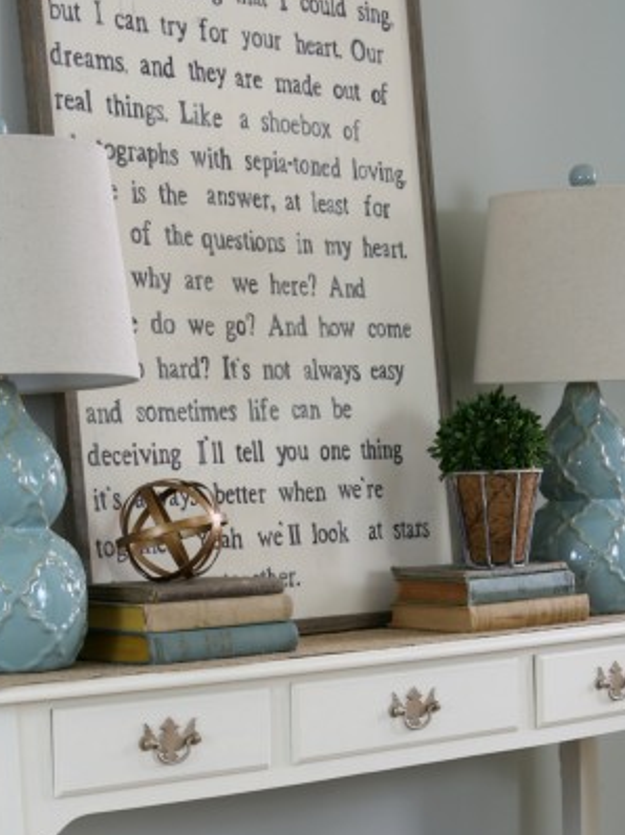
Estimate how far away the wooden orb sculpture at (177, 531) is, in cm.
227.9
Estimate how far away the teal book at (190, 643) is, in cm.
217.8
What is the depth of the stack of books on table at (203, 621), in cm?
218.6
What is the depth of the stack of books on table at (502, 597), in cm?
253.1
